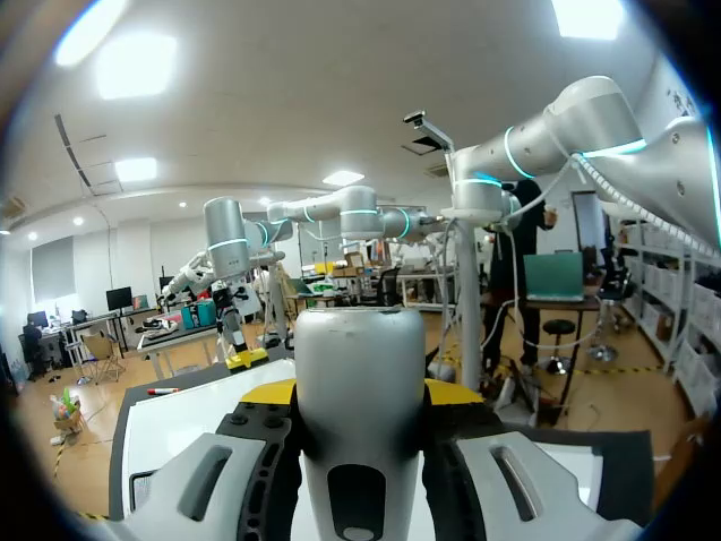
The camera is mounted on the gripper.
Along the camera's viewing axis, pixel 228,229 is 47.7cm out.
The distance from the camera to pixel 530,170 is 31.8cm.
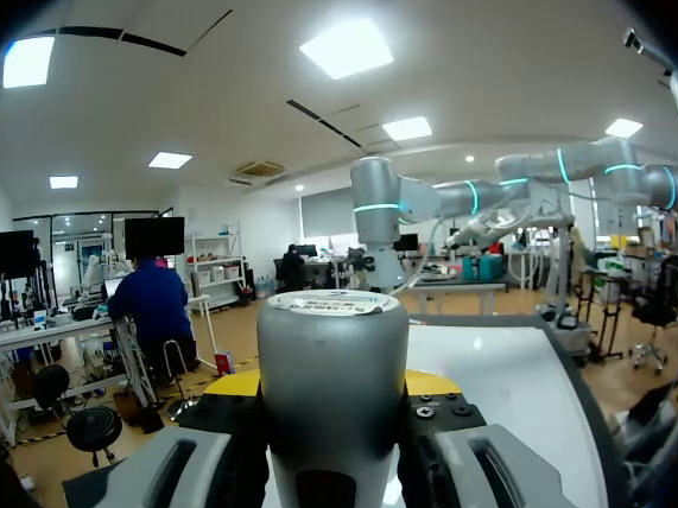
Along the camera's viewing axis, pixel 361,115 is 277.3cm out.
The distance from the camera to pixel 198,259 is 421.9cm.
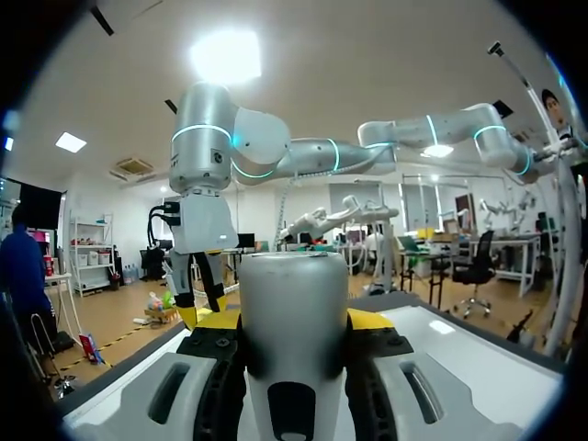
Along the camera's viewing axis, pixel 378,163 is 50.3cm out.
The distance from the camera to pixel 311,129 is 277.2cm.
